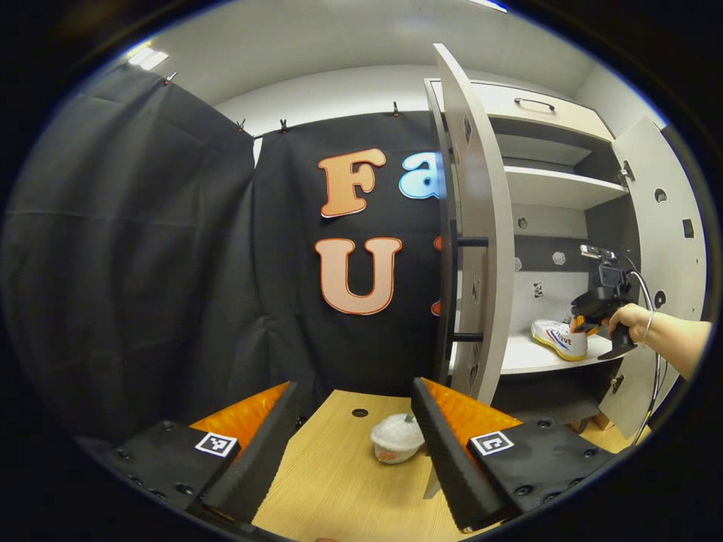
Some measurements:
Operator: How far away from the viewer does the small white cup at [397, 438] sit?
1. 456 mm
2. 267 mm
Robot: 1
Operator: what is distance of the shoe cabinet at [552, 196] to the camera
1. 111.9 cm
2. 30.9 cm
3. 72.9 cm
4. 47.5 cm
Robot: 4
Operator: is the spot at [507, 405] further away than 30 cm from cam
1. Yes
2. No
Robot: 1
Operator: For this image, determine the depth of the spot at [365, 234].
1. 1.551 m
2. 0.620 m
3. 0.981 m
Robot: 3
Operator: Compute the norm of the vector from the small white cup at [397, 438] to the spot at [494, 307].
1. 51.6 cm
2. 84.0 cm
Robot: 1
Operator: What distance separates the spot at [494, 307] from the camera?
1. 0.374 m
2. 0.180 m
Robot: 2
